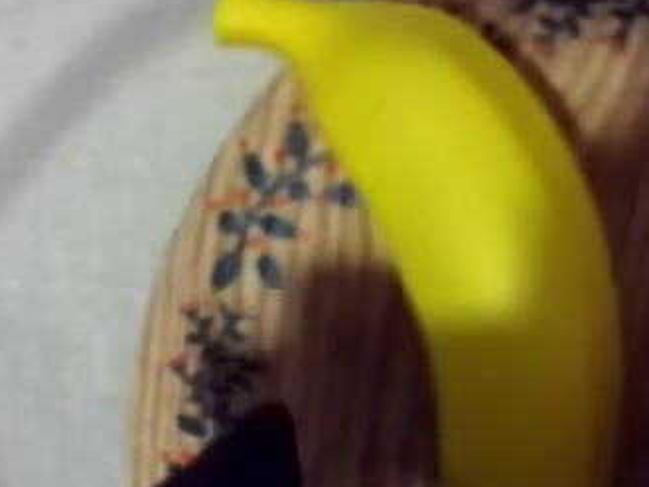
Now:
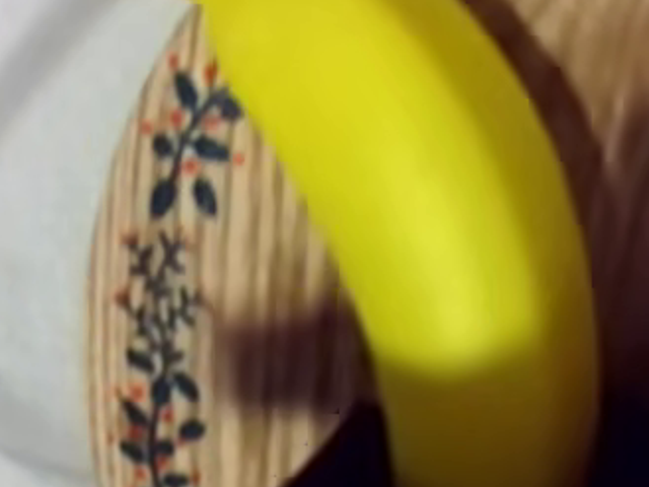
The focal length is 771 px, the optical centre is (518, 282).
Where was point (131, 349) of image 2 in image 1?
[182, 415]
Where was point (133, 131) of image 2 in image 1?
[198, 207]
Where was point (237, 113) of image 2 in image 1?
[306, 195]
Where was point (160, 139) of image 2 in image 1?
[227, 215]
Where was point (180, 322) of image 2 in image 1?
[236, 387]
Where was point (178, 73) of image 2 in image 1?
[248, 156]
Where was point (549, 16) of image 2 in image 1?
[591, 114]
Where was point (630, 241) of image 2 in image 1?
out of view
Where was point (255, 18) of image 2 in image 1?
[365, 109]
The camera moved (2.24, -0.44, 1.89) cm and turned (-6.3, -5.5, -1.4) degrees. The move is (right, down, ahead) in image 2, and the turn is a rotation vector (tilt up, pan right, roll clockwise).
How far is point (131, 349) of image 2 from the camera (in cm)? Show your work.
In image 1: (182, 415)
Lens distortion: too large to triangulate
Depth by eye: about 14.6 cm
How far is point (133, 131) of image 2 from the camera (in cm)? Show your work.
In image 1: (198, 207)
Lens distortion: too large to triangulate
Depth by eye: about 13.1 cm
